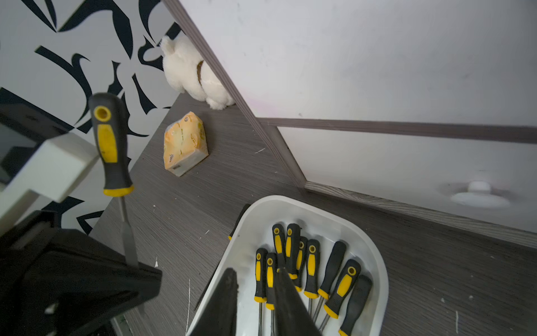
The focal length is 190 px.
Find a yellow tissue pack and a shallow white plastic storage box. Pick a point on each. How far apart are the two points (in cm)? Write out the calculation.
Yellow tissue pack: pixel (185, 142), depth: about 42.6 cm
Shallow white plastic storage box: pixel (323, 226), depth: about 22.6 cm
Gap in the image plane: about 27.1 cm
Depth gap = 42.6 - 22.6 = 20.0 cm
Distance = sqrt(gap in the image plane^2 + depth gap^2) = sqrt(27.1^2 + 20.0^2) = 33.7 cm
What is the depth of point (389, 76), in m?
0.081
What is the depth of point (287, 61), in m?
0.096
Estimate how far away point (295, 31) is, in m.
0.082
